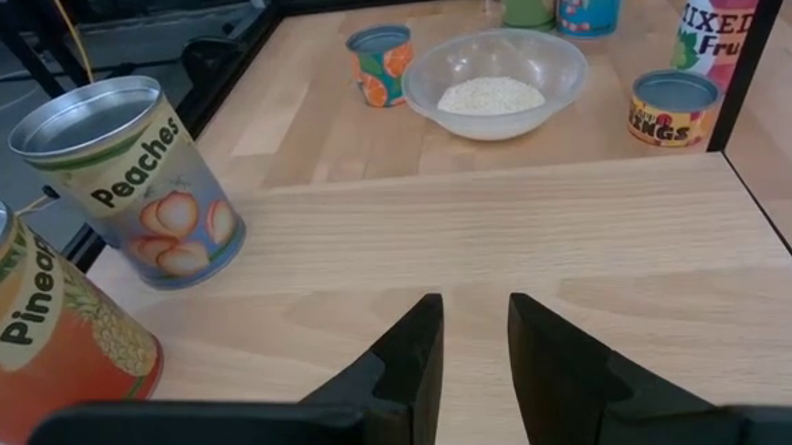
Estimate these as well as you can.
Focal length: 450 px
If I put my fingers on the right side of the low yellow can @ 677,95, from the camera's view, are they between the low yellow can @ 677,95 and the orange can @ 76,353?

no

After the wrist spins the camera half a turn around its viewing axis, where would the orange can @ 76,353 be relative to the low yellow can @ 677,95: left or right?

right

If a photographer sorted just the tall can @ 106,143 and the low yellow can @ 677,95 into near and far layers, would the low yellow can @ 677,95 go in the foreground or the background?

the background

